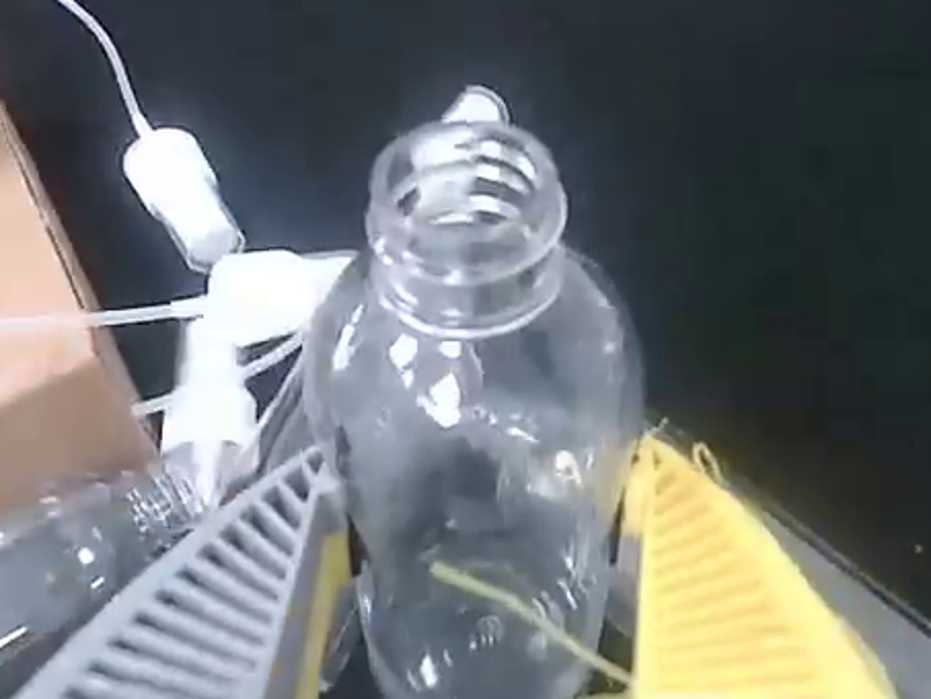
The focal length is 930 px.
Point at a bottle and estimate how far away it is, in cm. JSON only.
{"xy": [473, 364], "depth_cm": 10.2}
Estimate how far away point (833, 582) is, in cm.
22.3
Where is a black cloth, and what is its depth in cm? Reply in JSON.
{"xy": [831, 62], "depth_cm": 37.5}
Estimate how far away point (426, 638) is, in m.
0.134
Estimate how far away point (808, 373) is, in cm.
28.0
